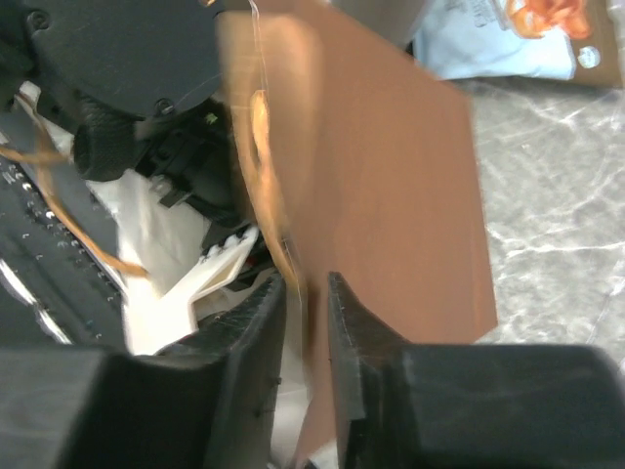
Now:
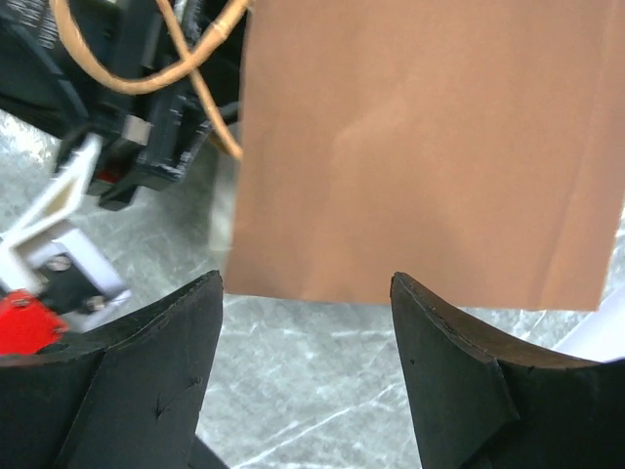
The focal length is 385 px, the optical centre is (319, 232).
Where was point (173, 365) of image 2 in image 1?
on the gripper
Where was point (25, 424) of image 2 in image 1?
on the gripper
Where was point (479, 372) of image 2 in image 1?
on the gripper
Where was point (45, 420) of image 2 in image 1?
on the gripper
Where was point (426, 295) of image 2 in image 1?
on the gripper
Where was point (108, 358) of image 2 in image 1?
on the gripper
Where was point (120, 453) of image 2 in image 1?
on the gripper
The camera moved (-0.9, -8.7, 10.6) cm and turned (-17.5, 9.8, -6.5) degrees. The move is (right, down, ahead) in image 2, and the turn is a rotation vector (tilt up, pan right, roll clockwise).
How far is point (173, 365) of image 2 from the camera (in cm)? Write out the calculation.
In image 1: it moves with the camera, so can't triangulate
Depth ≈ 10.0 cm
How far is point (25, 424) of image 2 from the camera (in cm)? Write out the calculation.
In image 1: it moves with the camera, so can't triangulate
Depth ≈ 5.5 cm
